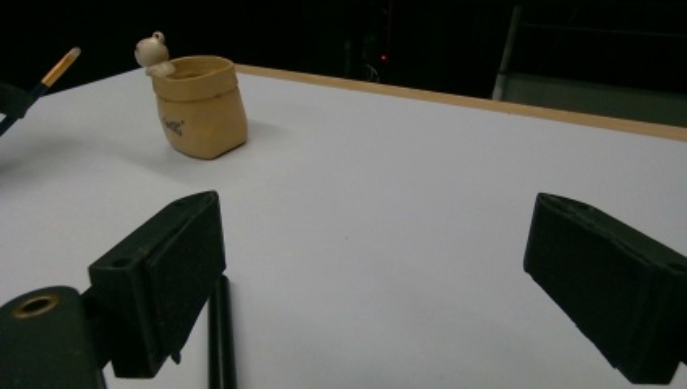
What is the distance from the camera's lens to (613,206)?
0.818 feet

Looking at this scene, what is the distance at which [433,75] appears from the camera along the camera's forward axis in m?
1.678

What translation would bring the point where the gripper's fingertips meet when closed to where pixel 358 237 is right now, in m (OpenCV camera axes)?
(0.002, 0.022, 0.121)

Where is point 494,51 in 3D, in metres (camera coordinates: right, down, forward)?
(0.679, -0.639, 1.563)

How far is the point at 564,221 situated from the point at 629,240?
0.014 meters

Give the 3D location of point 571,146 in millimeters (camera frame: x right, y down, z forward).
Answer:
(212, -44, 325)

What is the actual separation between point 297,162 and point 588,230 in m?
0.266

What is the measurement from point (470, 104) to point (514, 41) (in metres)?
1.257

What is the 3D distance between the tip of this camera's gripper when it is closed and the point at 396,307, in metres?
0.093

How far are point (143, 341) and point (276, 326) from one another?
0.406 ft

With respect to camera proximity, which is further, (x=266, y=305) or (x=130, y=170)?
(x=130, y=170)

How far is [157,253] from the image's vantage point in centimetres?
6.5

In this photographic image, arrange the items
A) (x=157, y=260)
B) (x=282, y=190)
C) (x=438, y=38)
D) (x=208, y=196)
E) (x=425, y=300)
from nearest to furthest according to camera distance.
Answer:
1. (x=157, y=260)
2. (x=208, y=196)
3. (x=425, y=300)
4. (x=282, y=190)
5. (x=438, y=38)

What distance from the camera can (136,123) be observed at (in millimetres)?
413

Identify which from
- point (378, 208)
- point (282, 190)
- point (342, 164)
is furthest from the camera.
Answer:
point (342, 164)

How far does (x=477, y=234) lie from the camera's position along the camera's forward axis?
0.759 feet

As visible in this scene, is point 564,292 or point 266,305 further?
point 266,305

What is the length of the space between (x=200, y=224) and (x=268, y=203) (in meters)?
0.190

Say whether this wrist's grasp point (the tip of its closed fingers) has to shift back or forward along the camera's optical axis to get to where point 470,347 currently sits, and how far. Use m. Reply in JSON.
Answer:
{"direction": "forward", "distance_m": 0.053}

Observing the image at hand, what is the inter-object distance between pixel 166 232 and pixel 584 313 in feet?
0.297

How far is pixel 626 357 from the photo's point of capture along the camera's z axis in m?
0.067

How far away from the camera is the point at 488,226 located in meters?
0.238

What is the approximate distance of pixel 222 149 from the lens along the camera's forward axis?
1.089ft

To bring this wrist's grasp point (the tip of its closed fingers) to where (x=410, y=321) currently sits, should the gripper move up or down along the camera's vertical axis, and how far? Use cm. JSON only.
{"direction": "down", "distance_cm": 5.8}

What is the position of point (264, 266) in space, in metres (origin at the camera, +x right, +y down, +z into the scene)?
(-0.047, 0.044, 0.215)

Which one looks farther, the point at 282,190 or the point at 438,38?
the point at 438,38

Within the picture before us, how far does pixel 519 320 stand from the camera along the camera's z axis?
177 mm
